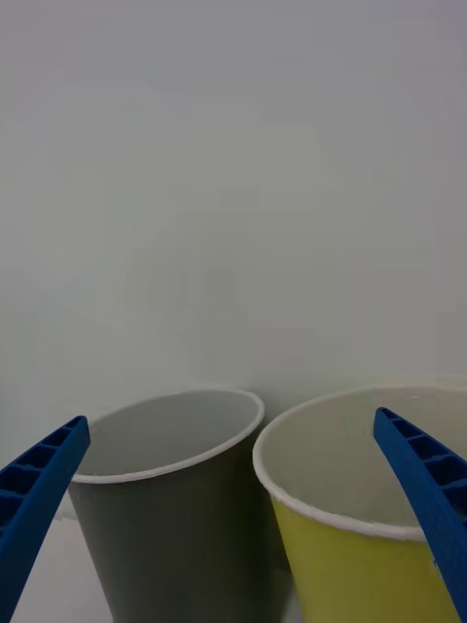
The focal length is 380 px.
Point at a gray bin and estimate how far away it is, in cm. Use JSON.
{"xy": [177, 507], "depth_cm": 29.1}
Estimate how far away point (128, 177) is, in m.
0.45
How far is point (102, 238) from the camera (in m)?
0.49
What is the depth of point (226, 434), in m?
0.43
